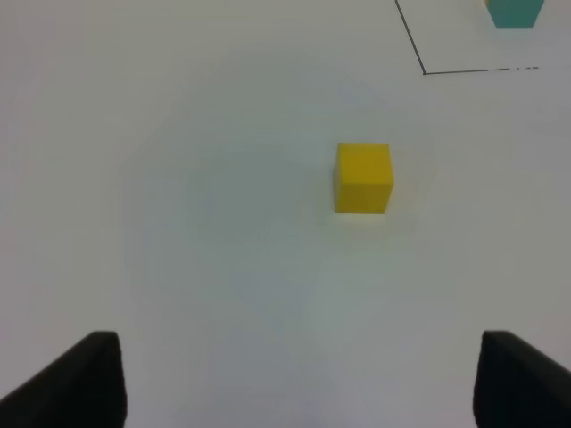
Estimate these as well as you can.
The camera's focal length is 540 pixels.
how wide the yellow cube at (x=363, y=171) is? It's about 3.3 cm across.
